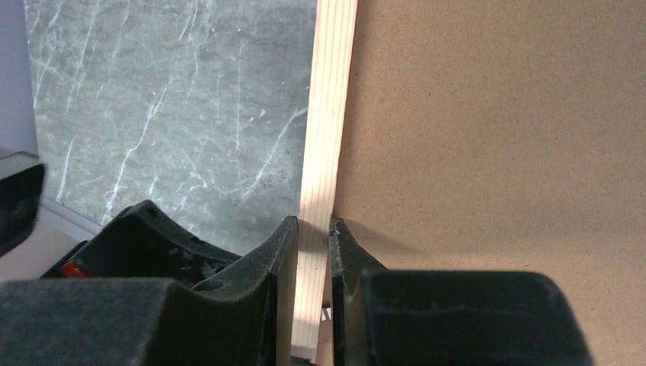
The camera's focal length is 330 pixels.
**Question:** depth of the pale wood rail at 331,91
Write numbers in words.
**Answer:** One hundred forty-four millimetres.

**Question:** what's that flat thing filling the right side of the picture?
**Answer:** it's a plain brown board or panel.

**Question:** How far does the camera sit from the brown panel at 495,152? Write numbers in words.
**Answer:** One hundred fifty-seven millimetres.

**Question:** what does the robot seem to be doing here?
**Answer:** it seems to be gripping a pale strip of wood, maybe to pick it up or move it.

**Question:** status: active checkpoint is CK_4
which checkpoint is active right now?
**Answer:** the active checkpoint is CK_4.

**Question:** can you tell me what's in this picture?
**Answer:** a black gripper is closed around a pale strip of wood, with a flat brown surface on the right and a grey surface with white marbled streaks on the left.

